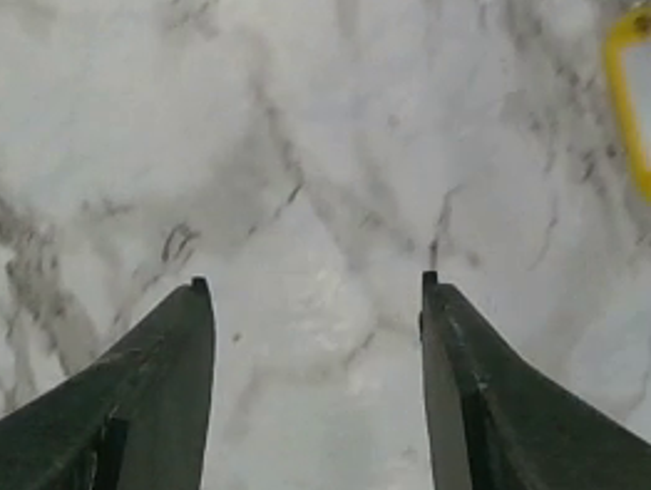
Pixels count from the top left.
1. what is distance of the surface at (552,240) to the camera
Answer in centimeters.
23.8 centimetres
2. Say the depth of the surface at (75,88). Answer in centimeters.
26.2 centimetres
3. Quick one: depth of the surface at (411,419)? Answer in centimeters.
25.4 centimetres
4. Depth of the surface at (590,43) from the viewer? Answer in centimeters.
22.8 centimetres
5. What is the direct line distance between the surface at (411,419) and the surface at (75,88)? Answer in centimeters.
12.5 centimetres
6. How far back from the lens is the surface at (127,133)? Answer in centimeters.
26.1 centimetres
